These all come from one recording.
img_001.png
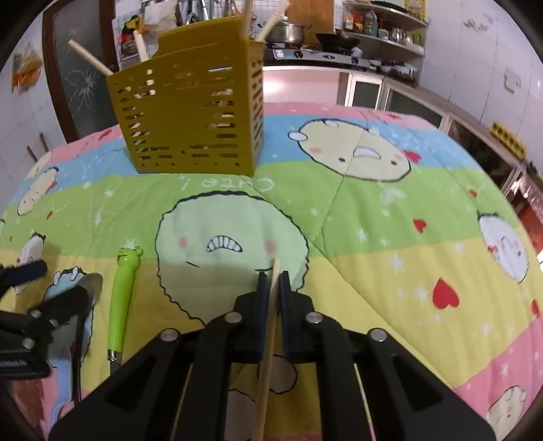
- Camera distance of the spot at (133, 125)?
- Close to 16.7 cm.
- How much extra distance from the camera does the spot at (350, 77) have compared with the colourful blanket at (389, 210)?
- My estimate is 84.3 cm.
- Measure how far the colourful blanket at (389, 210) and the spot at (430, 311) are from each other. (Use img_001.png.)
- My estimate is 9.3 cm.
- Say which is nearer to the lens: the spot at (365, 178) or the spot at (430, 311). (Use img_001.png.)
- Going with the spot at (430, 311).
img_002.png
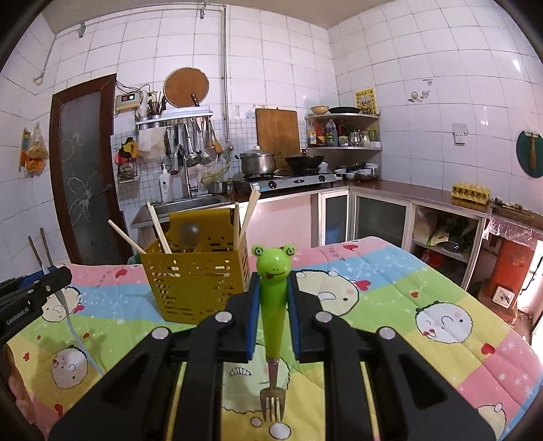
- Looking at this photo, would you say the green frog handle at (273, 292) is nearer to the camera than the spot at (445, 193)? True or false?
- true
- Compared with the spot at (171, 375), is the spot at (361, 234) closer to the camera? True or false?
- false
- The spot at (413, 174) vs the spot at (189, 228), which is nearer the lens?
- That would be the spot at (189, 228).
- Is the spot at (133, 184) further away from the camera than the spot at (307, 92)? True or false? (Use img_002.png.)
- false
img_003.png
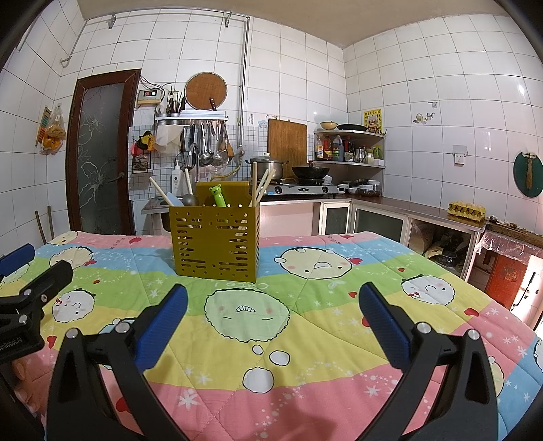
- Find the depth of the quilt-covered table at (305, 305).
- Maybe 27.7 cm.
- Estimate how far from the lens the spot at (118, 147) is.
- Looks like 126.5 cm.
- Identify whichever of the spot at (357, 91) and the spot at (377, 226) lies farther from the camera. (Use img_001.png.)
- The farther one is the spot at (357, 91).
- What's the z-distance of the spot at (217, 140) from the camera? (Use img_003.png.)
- 158.3 cm or so.
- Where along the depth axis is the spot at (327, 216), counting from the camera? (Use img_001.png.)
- The spot at (327, 216) sits about 16.2 cm away.
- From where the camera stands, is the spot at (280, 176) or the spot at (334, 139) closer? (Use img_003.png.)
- Going with the spot at (280, 176).
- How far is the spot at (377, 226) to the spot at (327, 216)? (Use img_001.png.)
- About 4.2 cm.
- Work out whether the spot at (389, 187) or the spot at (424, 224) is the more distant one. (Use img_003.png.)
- I'd go with the spot at (389, 187).
